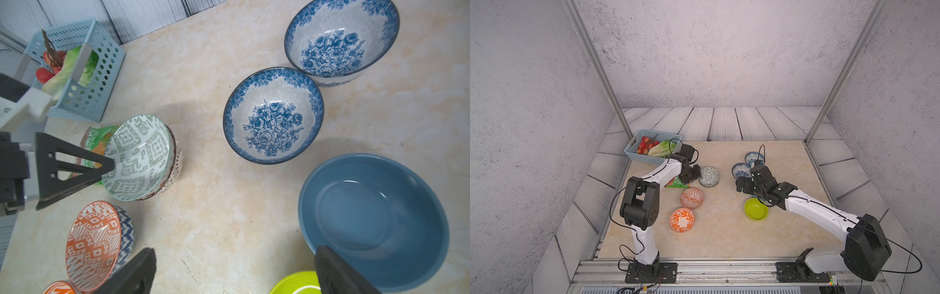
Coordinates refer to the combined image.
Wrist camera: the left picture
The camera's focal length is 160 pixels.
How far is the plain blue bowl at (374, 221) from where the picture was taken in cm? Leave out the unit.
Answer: 18
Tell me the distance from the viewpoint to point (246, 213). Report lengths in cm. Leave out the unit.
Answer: 23
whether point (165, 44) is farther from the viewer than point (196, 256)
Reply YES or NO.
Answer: YES.
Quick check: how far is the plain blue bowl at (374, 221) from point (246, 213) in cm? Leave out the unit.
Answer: 14
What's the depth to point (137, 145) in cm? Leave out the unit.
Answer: 26
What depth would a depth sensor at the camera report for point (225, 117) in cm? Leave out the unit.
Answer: 22
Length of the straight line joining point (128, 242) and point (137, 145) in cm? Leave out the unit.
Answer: 13
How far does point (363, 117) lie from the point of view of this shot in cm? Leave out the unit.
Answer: 21
